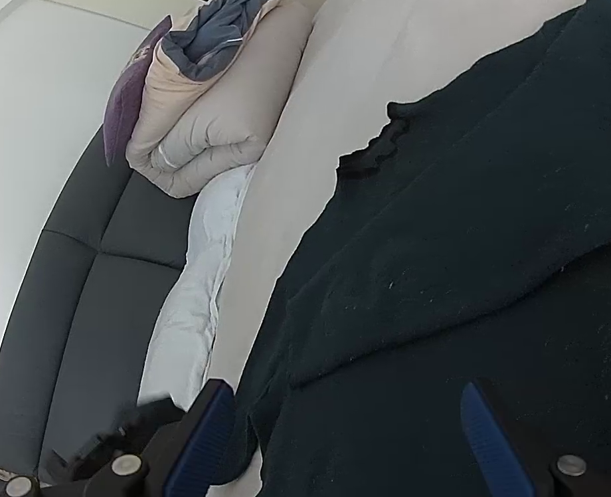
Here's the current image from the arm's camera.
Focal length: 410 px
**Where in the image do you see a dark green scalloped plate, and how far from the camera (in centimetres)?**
I don't see a dark green scalloped plate.

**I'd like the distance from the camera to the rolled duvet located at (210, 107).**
110.8 cm

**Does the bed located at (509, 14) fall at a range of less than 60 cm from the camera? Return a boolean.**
true

